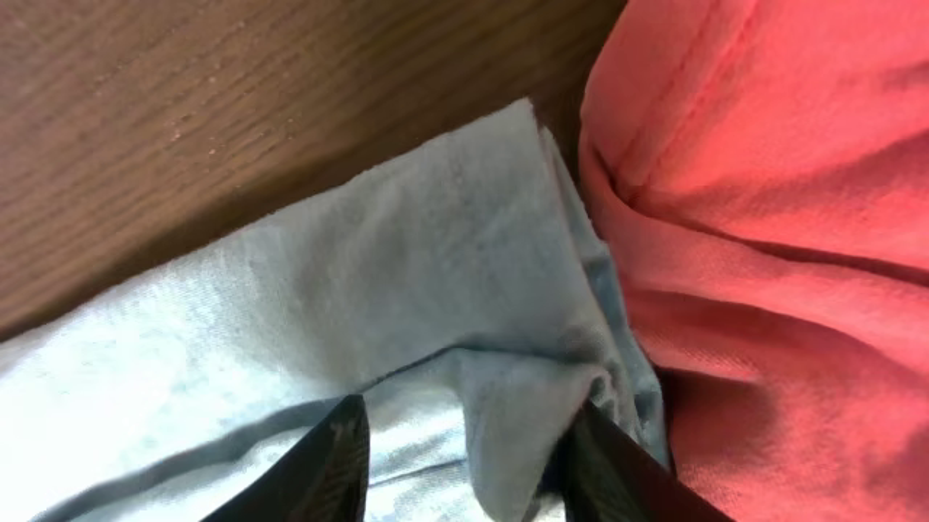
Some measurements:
**Question:** How far above or below the gripper's pointing line is the red cloth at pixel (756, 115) in the wrist camera image? Tell me briefly.
**Answer:** Move 6.0 centimetres up.

**Question:** How far is the red cloth beyond where the jaws currently end, along the gripper axis? Tell me briefly.
**Answer:** Around 1.1 centimetres to go.

**Question:** The gripper tips — how far from the garment at pixel (417, 290)? Tell me briefly.
**Answer:** It measures 3.0 centimetres.

**Question:** My fingers vs the red cloth: how far apart, left to right? Tell me briefly.
**Answer:** Roughly 5.1 centimetres to the right.

